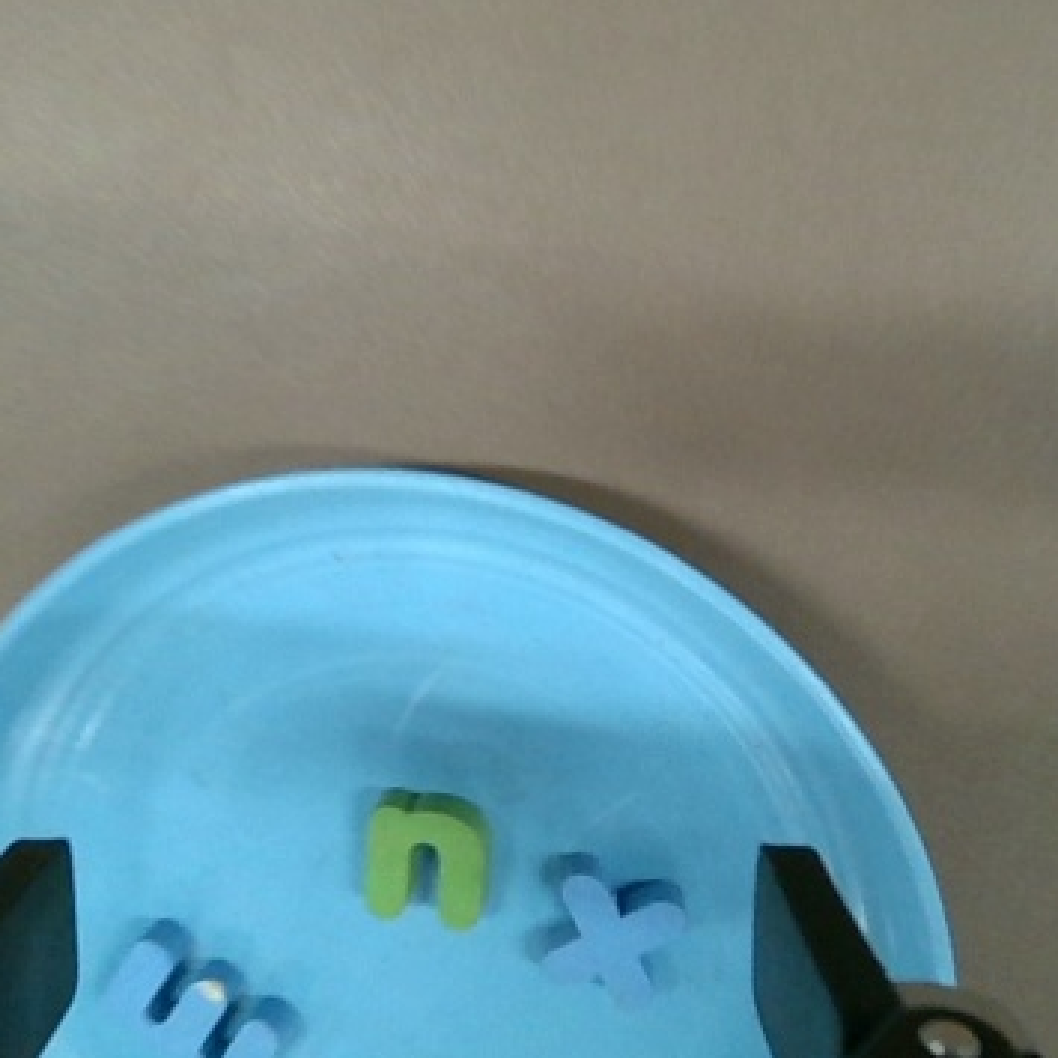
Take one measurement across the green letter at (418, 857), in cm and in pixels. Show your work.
True span ≈ 2.3 cm
Endpoints: (369, 851), (487, 866)
Span in pixels = √((487 - 369)² + (866 - 851)²) = 119 px
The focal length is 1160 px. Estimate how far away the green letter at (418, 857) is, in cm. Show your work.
Depth = focal length × true span / span in pixels = 1160 × 2.3 / 119 = 22.4 cm
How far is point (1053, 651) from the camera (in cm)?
21.2
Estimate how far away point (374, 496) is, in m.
0.21
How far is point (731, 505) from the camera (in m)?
0.22
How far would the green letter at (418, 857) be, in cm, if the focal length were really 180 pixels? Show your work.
Depth = focal length × true span / span in pixels = 180 × 2.3 / 119 = 3.5 cm
